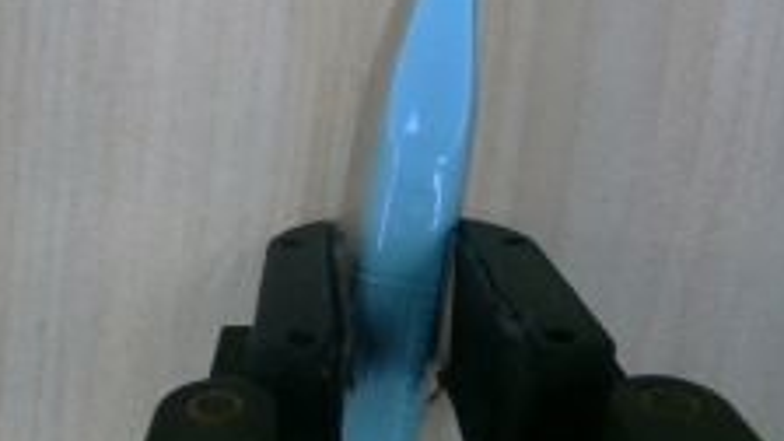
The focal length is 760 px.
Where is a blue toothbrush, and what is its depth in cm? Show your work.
Position in the image: (418, 162)
Endpoints: (360, 225), (446, 240)
Apparent size = sqrt((446 - 360)^2 + (240 - 225)^2) = 87 px
True size ≈ 1.0 cm
Depth = focal length * true size / apparent size = 760 * 1.0 / 87 = 8.7 cm
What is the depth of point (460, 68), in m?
0.096
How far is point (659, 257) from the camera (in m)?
0.110
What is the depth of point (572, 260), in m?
0.110
